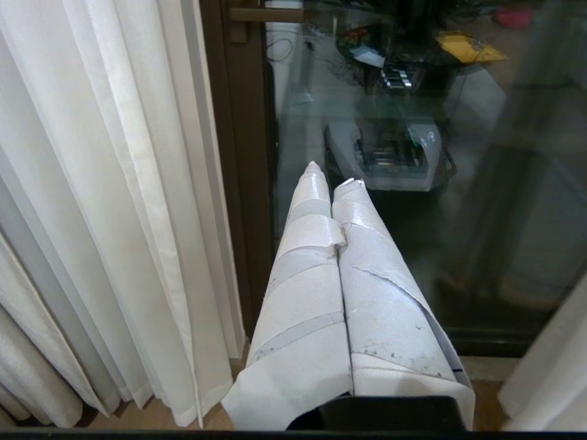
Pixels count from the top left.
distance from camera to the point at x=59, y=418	39.3 in
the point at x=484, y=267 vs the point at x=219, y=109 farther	the point at x=484, y=267
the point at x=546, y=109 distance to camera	29.9 in
